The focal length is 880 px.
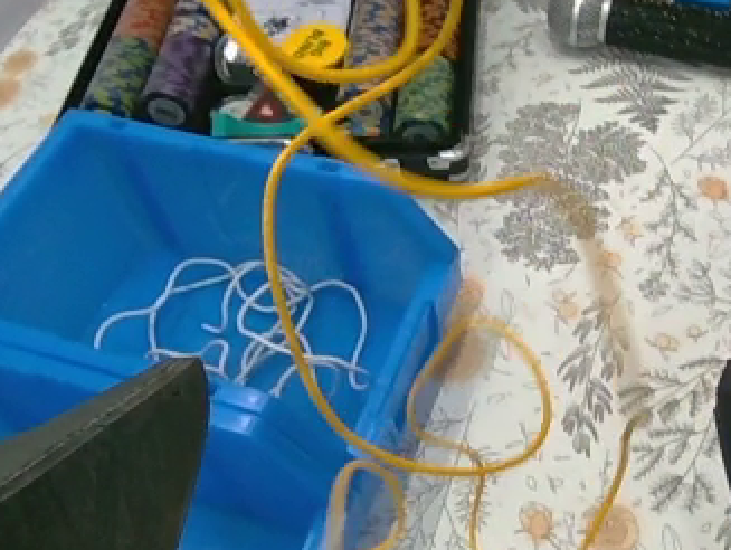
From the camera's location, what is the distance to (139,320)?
56.9 cm

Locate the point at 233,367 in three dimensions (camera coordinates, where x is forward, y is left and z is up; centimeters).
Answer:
(53.7, 7.7, -5.5)

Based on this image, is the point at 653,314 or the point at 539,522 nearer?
the point at 539,522

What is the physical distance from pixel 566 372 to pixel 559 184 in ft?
0.49

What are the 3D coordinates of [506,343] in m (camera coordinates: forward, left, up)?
(0.520, -0.085, -0.041)

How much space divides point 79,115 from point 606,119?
1.148ft

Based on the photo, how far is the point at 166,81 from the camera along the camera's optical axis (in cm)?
64.6

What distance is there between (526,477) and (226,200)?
233 mm

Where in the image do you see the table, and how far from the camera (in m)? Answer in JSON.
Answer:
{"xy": [711, 226], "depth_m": 0.545}

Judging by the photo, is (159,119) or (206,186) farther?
(159,119)

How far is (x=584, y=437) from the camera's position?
1.557ft

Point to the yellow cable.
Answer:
[271,260]

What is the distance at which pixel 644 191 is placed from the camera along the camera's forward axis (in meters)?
0.57

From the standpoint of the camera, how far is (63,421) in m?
0.12

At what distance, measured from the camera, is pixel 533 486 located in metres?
0.46

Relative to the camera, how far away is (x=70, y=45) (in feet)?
2.53

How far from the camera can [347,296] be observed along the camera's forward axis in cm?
55.1

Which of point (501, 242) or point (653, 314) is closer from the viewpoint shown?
point (653, 314)

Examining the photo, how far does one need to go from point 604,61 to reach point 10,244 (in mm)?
432

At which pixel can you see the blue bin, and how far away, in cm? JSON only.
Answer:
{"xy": [41, 215], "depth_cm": 51.4}
